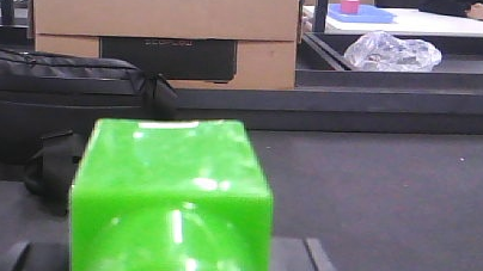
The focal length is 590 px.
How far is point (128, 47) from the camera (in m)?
1.004
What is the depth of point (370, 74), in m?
1.251
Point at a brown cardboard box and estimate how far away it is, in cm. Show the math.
Location: (89, 0)
Endpoints: (33, 19), (297, 27)
Size in the image = √((297 − 33)² + (27 − 19)²) = 264 px
Real size ≈ 44.6 cm
Depth = focal length × real size / size in the image = 590 × 44.6 / 264 = 99.7 cm
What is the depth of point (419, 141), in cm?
101.5
